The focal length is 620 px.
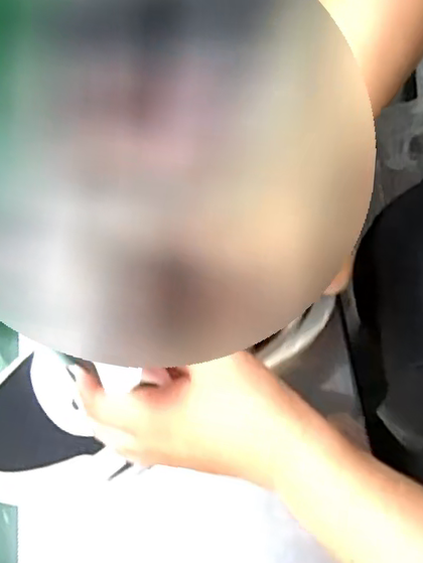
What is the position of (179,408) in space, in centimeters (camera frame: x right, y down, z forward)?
(-1.6, 5.9, 30.4)

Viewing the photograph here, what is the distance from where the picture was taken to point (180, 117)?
647 millimetres

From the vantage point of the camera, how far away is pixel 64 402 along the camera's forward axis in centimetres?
38.8

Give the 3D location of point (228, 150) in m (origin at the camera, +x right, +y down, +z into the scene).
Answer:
(0.017, -0.141, 0.657)

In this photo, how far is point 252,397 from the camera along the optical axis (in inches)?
11.66

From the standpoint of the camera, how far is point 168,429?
30.6 centimetres

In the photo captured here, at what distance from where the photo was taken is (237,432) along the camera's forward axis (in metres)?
0.298

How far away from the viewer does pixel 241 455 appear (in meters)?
0.299

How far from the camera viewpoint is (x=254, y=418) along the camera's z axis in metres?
0.296

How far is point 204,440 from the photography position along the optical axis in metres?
0.303

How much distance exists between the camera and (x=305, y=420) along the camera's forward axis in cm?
29.3
